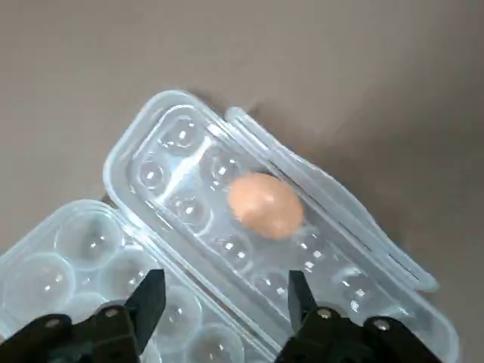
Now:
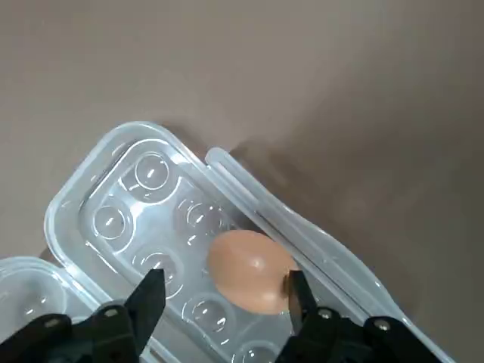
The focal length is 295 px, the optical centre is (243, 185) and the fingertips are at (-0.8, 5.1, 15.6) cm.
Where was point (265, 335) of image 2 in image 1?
[278, 263]
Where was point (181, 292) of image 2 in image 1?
[209, 230]
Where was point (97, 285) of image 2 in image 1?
[146, 225]
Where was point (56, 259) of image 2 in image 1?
[112, 204]
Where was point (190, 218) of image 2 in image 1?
[215, 169]
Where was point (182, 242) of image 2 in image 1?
[209, 189]
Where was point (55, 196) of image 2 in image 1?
[109, 153]
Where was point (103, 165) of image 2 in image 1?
[145, 128]
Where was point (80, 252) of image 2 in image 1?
[131, 198]
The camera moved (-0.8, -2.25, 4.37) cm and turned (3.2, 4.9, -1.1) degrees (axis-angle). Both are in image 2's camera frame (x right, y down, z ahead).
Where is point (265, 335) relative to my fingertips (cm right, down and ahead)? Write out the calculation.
Same point in image 1: (278, 263)
Lens distortion: small
With the camera's turn undone = (278, 263) rotated by (-3.2, -4.9, 1.1) degrees = (251, 281)
Parallax in y = 281 - 335 = -54 px
Pixels from centre = 281 - 185 = 96 px
Depth = (focal length * move down - pixels from centre * move ahead) / parallax = (295 * (-2.25) - 96 * 4.37) / (-54) = (-663.75 - 419.52) / (-54) = -1083.27 / (-54) = 20.1 cm
Right of the camera = (x - centre x) * depth / focal length = (265 - 243) * 20.1 / 295 = 1.5 cm
Down from the camera = (y - centre y) * depth / focal length = (335 - 185) * 20.1 / 295 = 10.2 cm
Offset = (right, down, depth) - fingertips = (1.5, 10.2, 20.1) - (-0.8, 5.1, 15.6) = (2.3, 5.1, 4.5) cm
Is that point where the fingertips would close? no
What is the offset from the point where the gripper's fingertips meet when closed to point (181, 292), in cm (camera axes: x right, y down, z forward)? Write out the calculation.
Same point in image 1: (209, 230)
Lens distortion: small
With the camera's turn undone = (209, 230) rotated by (-3.2, -4.9, 1.1) degrees = (182, 247)
Parallax in y = 247 - 292 = -45 px
Pixels from centre = 247 - 185 = 62 px
Depth = (focal length * move down - pixels from centre * move ahead) / parallax = (295 * (-2.25) - 62 * 4.37) / (-45) = (-663.75 - 270.94) / (-45) = -934.69 / (-45) = 20.8 cm
Right of the camera = (x - centre x) * depth / focal length = (181 - 243) * 20.8 / 295 = -4.4 cm
Down from the camera = (y - centre y) * depth / focal length = (292 - 185) * 20.8 / 295 = 7.5 cm
Offset = (right, down, depth) - fingertips = (-4.4, 7.5, 20.8) - (-0.8, 5.1, 15.6) = (-3.6, 2.4, 5.2) cm
Is that point where the fingertips would close? no
